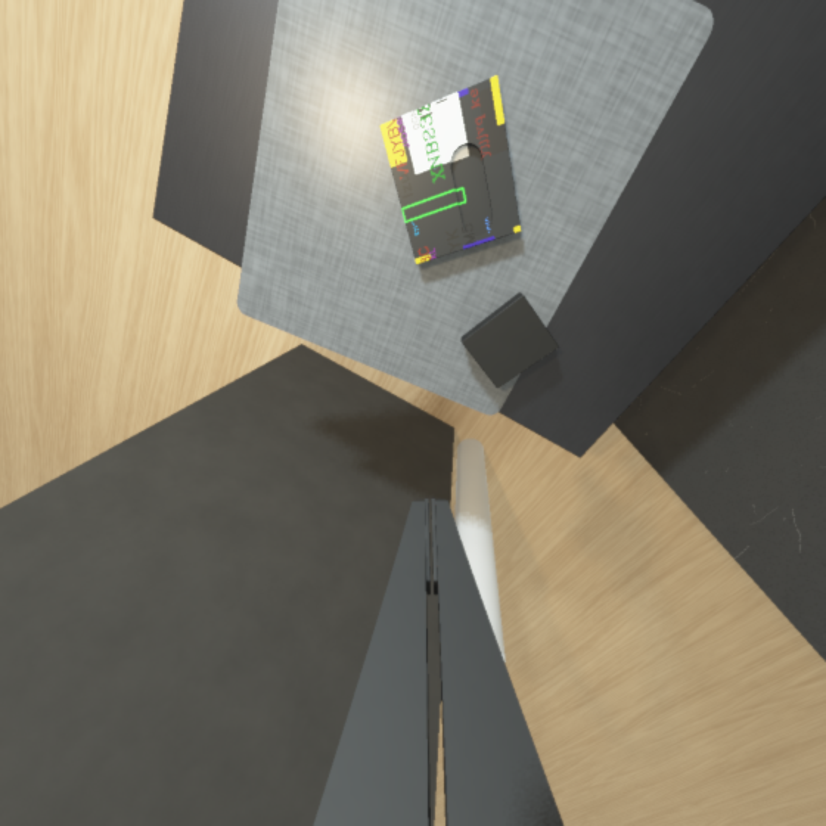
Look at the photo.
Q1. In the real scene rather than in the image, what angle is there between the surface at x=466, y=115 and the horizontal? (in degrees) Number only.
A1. 0

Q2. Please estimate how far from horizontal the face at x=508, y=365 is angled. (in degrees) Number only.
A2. 0

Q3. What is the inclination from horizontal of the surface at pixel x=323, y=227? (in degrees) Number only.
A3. 0

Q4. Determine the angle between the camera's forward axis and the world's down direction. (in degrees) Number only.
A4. 26

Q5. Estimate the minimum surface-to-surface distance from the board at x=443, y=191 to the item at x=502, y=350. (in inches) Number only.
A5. 2.1

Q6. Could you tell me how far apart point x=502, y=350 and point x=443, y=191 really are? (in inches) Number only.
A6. 6.1

